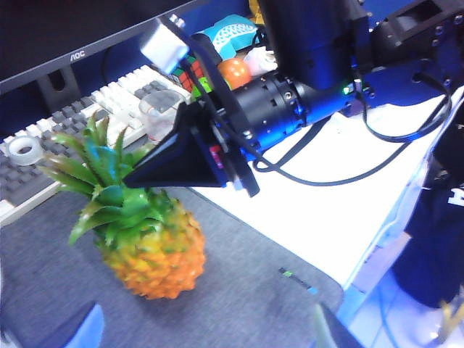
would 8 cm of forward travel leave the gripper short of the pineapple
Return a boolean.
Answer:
True
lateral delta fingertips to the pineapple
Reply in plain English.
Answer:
7.4 cm to the left, roughly.
